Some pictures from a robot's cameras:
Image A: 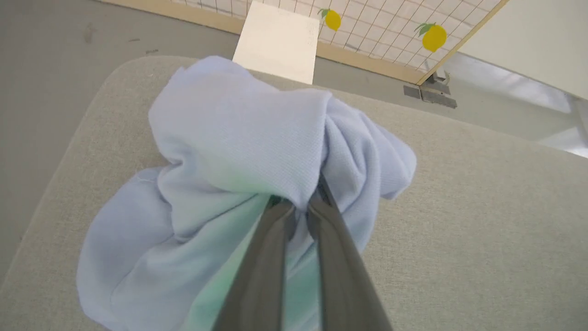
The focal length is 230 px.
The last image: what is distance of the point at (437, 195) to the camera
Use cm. roughly 29.4 cm
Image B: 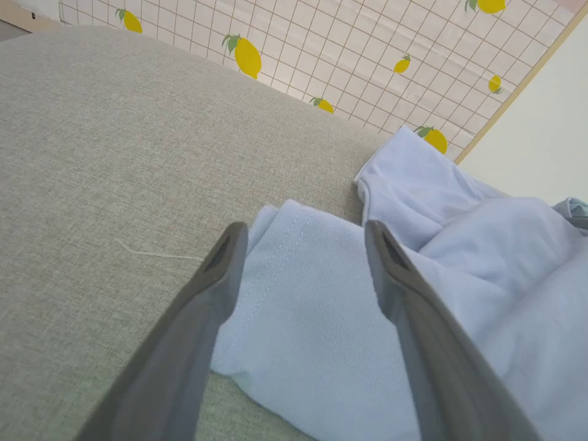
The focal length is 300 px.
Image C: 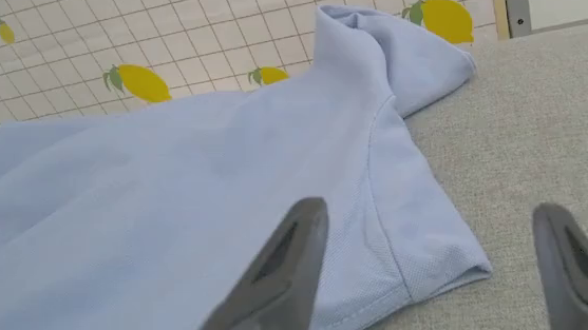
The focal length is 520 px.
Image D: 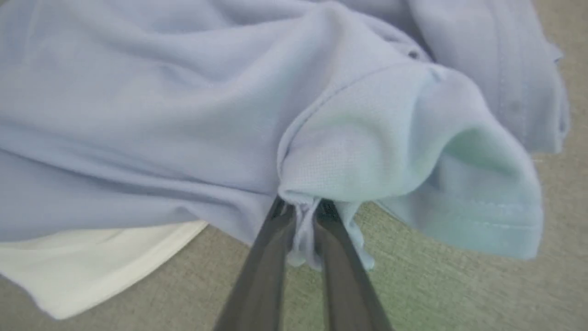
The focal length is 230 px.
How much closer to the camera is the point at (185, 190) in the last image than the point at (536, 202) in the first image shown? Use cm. 22.8 cm
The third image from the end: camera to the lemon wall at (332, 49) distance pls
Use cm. roughly 75.1 cm
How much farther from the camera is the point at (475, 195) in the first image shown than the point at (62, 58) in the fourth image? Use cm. 18.2 cm
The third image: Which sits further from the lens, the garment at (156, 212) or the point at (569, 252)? the garment at (156, 212)
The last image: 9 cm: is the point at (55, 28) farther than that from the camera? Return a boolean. true
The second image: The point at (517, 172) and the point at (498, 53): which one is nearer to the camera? the point at (498, 53)
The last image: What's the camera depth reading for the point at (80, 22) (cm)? roughly 12.7 cm
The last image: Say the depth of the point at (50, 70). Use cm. roughly 12.6 cm
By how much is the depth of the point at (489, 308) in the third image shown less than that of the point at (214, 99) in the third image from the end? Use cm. 10.3 cm
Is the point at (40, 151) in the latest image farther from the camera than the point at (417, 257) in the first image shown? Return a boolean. false
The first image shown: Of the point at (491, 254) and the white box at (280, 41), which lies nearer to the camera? the point at (491, 254)
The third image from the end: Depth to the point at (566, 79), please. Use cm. roughly 82.6 cm
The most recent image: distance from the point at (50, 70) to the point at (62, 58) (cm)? roughly 1.0 cm
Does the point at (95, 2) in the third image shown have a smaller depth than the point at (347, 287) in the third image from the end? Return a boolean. false
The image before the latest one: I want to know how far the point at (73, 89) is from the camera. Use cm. roughly 112.3 cm
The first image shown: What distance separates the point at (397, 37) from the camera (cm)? roughly 73.3 cm
